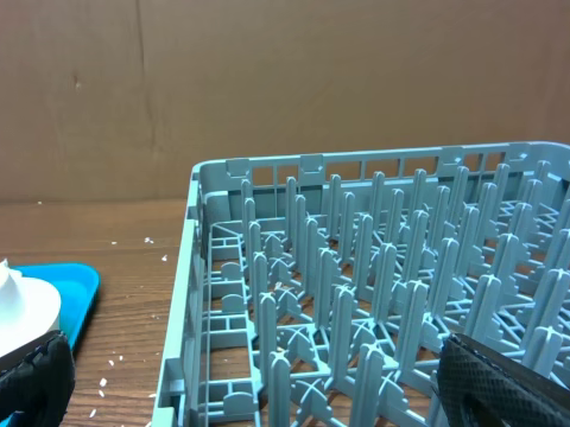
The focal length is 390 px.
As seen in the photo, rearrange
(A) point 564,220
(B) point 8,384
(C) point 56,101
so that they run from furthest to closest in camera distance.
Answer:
(C) point 56,101 → (A) point 564,220 → (B) point 8,384

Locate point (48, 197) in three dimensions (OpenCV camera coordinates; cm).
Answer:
(-39.9, -2.7, 61.6)

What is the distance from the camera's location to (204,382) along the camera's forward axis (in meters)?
0.291

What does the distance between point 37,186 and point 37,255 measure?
0.617ft

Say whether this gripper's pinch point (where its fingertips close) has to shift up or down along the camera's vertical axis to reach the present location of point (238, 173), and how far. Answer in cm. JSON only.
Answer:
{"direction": "up", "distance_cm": 8.6}

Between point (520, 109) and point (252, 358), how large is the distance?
0.576 metres

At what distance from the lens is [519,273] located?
1.456 feet

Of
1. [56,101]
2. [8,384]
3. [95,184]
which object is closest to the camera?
[8,384]

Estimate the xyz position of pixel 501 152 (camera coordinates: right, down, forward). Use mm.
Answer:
(296, -84, 550)

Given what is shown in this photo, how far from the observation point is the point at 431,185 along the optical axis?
52.5cm

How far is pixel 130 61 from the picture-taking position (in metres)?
0.536

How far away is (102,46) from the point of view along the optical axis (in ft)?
1.719

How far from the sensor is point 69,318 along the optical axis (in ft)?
1.199

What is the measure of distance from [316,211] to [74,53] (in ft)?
1.348

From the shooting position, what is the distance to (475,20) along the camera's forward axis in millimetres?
564

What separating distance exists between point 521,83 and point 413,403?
21.05 inches

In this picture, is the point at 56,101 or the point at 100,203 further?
the point at 100,203

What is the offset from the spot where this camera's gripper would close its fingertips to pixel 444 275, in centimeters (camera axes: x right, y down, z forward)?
(14.6, 2.0, 25.1)

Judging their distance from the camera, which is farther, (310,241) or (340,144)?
(340,144)

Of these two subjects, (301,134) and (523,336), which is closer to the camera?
(523,336)

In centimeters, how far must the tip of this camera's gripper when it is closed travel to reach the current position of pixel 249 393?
21.1

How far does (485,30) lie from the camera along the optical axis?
0.571m

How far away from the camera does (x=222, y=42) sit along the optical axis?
53.9cm

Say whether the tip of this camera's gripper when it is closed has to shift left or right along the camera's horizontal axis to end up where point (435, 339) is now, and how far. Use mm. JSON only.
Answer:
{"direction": "right", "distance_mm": 135}

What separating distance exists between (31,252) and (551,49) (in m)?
0.789

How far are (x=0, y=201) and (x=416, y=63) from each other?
0.704m

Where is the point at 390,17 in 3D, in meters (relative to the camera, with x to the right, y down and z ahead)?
(0.146, -0.276, 0.549)
